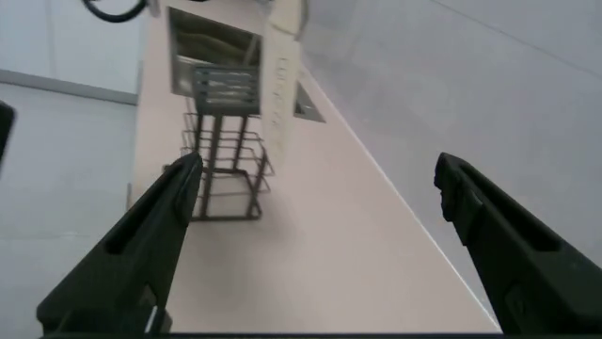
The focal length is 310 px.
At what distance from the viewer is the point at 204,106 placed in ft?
1.143

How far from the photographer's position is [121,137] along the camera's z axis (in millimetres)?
1647

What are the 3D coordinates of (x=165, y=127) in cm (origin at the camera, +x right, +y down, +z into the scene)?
(-26.4, -8.5, 60.4)

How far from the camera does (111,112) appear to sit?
5.807 ft

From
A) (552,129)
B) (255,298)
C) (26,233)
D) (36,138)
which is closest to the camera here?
(255,298)

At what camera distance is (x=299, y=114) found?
0.849 m

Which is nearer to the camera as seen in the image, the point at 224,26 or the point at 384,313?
the point at 384,313

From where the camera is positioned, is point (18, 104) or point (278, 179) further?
point (18, 104)

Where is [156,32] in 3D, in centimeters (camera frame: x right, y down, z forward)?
(-44.2, -43.1, 94.6)

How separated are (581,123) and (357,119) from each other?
0.584m

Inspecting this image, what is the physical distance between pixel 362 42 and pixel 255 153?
0.590 metres

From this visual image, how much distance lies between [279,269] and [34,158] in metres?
1.480

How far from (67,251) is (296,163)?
997 millimetres

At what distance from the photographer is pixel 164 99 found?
67.9 cm

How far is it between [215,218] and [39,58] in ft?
5.461

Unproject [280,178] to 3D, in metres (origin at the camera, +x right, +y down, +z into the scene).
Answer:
(-0.035, 0.016, 0.610)

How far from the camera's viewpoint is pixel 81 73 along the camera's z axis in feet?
5.274

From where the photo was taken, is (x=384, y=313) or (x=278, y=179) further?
(x=278, y=179)

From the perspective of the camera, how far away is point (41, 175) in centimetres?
130.6

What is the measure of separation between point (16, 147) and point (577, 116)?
1.910 metres

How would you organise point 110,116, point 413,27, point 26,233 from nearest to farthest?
point 413,27, point 26,233, point 110,116

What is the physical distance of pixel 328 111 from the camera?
93.6 centimetres

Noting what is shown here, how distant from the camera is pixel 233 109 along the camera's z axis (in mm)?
362
